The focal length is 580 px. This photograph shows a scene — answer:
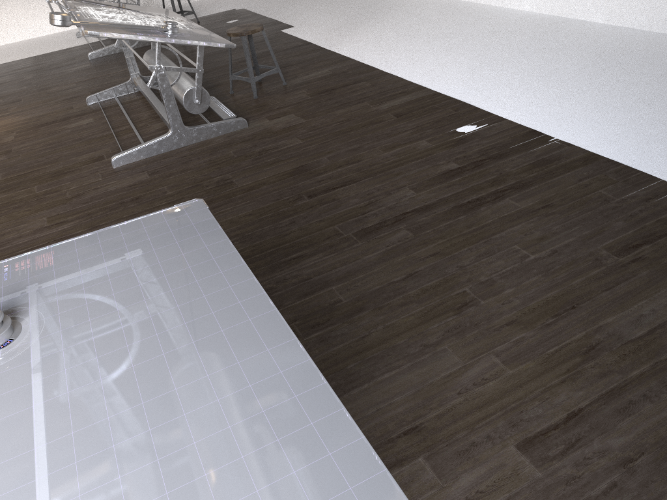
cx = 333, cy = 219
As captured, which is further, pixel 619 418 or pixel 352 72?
pixel 352 72

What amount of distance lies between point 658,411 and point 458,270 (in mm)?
907

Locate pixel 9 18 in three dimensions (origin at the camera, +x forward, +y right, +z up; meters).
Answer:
(8.64, -4.85, 3.02)

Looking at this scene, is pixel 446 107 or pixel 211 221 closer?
pixel 211 221

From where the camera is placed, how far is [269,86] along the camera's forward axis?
16.4 ft

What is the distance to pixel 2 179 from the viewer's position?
4023 mm

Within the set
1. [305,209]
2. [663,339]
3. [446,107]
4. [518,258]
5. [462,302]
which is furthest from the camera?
[446,107]

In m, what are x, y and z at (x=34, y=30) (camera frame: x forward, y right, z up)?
(8.85, -4.59, 2.91)

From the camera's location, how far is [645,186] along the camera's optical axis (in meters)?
2.76

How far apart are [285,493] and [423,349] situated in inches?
51.9

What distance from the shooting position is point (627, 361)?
1869 mm

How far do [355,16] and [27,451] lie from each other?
6655 mm

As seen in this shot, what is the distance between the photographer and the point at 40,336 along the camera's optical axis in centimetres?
115

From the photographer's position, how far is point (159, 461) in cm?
86

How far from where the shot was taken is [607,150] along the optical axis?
312 centimetres

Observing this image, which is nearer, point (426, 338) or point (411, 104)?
point (426, 338)

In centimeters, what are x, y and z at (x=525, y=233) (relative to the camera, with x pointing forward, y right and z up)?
(257, 85, -6)

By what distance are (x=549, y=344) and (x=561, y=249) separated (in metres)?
0.58

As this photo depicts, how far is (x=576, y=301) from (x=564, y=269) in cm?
19

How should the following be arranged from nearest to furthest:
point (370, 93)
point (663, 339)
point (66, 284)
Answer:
point (66, 284) → point (663, 339) → point (370, 93)

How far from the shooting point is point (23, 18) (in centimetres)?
872

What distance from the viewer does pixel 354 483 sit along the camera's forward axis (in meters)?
0.79

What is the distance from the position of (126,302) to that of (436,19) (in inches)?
225
